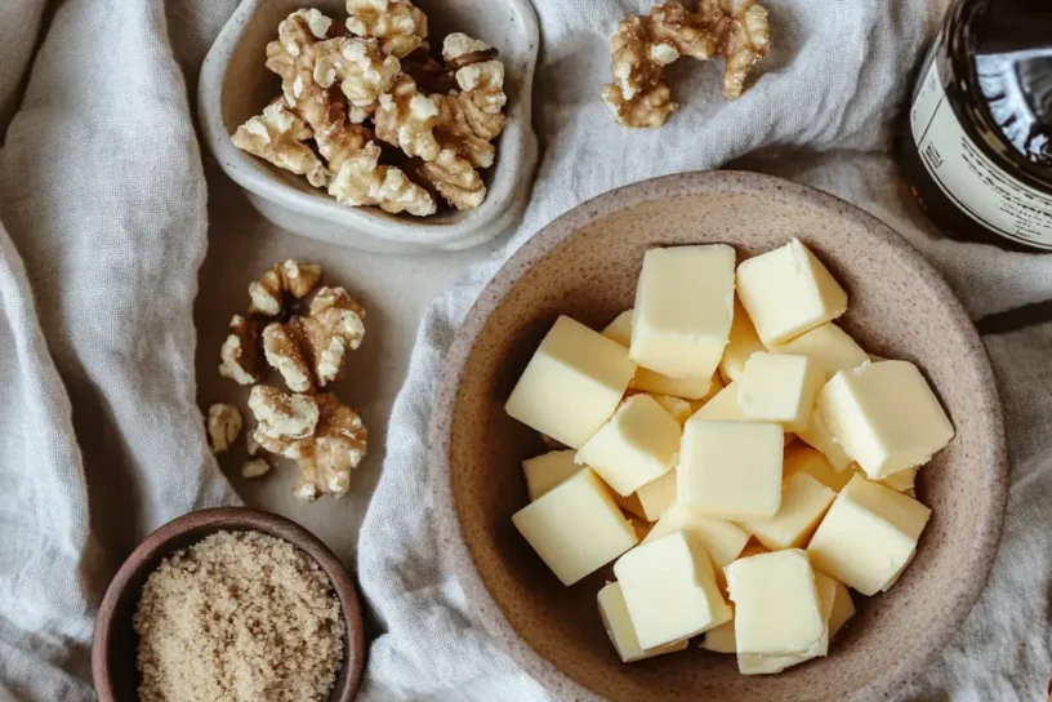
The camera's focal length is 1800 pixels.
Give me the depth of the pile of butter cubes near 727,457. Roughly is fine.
19 inches
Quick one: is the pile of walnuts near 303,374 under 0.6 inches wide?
no
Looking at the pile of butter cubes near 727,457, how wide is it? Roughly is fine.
4 inches
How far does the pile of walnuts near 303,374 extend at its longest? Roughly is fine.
3 inches
